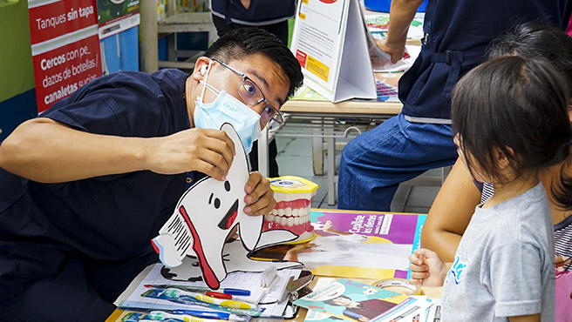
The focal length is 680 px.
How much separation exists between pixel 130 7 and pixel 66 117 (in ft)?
12.4

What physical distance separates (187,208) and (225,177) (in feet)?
0.45

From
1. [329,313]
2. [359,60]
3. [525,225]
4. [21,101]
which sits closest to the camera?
[525,225]

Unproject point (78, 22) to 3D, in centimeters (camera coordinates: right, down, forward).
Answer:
(-128, -86, 421)

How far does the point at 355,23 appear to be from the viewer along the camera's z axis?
8.71 feet

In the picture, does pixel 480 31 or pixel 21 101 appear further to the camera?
pixel 21 101

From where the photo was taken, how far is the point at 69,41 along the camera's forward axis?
4109 mm

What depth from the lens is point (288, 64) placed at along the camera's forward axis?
173 cm

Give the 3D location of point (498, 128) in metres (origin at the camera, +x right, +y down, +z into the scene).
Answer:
(0.33, -0.05, 1.05)

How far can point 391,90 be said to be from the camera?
2.92 meters

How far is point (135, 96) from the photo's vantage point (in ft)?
5.23

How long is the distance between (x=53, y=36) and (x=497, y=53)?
2.94 metres

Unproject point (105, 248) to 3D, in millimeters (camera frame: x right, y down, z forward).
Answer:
(-448, 217, 1689)

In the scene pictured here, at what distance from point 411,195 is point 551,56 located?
2.56 m

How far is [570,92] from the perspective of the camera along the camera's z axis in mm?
1525

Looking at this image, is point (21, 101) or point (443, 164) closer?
point (443, 164)

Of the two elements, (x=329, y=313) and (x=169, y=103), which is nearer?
(x=329, y=313)

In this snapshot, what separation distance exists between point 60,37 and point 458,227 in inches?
118

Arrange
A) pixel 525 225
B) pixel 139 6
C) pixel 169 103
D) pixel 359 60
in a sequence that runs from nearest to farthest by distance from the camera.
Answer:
1. pixel 525 225
2. pixel 169 103
3. pixel 359 60
4. pixel 139 6

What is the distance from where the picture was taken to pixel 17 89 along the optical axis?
12.2ft

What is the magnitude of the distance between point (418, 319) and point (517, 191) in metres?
0.37

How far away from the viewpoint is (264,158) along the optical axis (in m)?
2.88

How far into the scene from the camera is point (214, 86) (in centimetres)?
167
